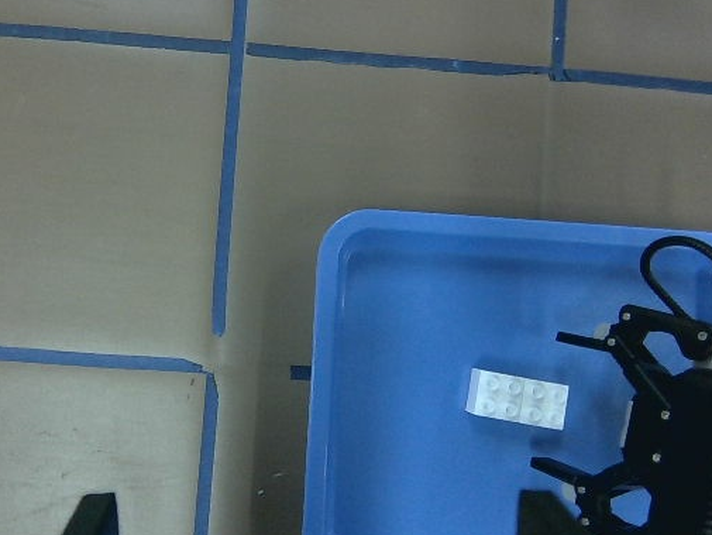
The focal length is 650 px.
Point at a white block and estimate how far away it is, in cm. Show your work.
Position in the image: (499, 395)
Edges: (470, 390), (566, 408)
Size in pixels = √((566 - 470)² + (408 - 390)²) = 98 px
Real size ≈ 7.0 cm
Distance from the camera = focal length · real size / size in pixels = 650 · 7.0 / 98 = 46.4 cm
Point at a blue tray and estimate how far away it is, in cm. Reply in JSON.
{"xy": [430, 297], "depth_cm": 48.7}
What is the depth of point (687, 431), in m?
0.343
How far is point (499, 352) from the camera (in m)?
0.486
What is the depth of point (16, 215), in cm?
48.2
